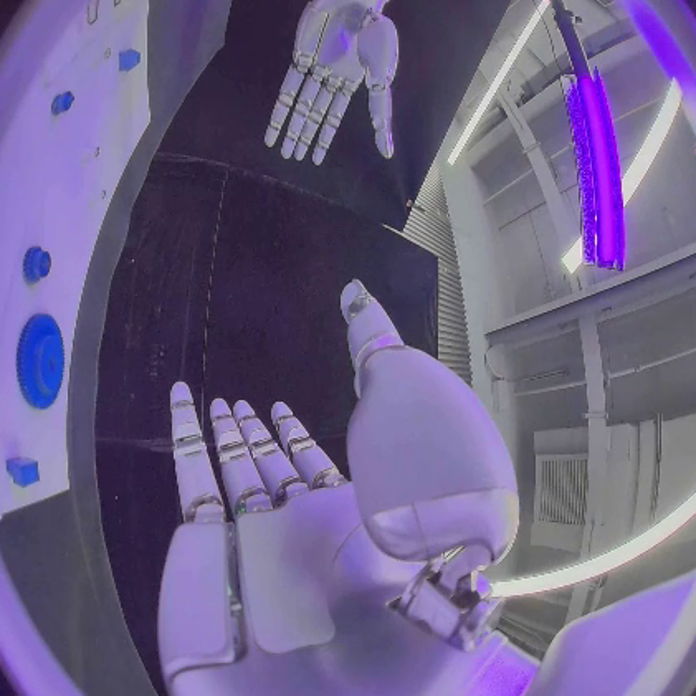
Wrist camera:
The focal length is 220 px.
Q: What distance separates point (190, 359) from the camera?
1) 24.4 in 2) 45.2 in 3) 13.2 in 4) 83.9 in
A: 1)
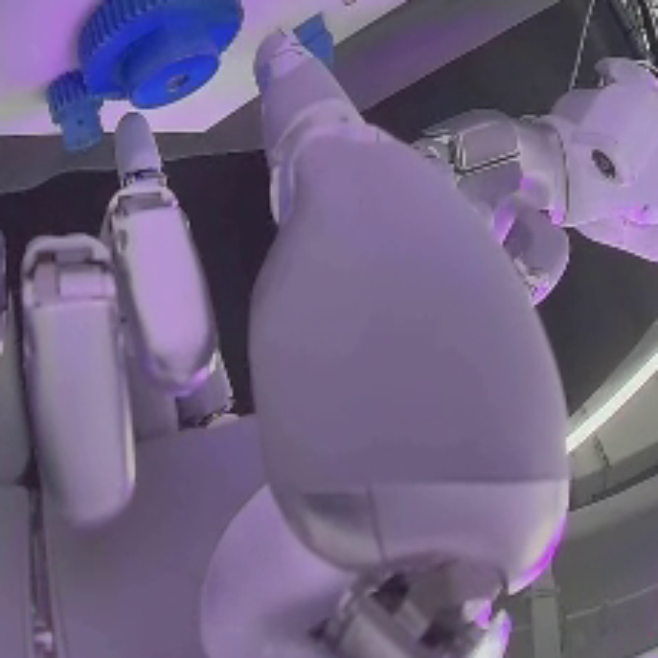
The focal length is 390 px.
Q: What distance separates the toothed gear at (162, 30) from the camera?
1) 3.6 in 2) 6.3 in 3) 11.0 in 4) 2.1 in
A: 1)
